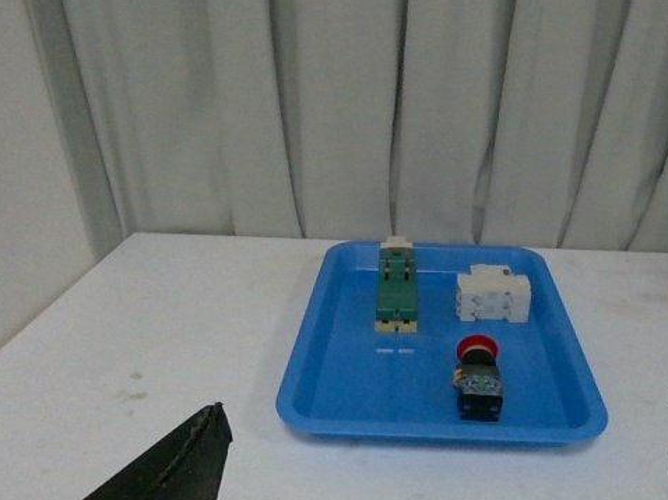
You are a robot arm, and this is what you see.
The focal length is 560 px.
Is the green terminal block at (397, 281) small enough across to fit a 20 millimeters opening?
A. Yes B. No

B

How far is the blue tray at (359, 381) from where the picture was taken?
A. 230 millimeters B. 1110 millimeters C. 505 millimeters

C

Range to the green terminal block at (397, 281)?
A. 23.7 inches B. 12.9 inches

A

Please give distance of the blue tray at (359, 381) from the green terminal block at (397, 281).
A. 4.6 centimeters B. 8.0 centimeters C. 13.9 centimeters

C

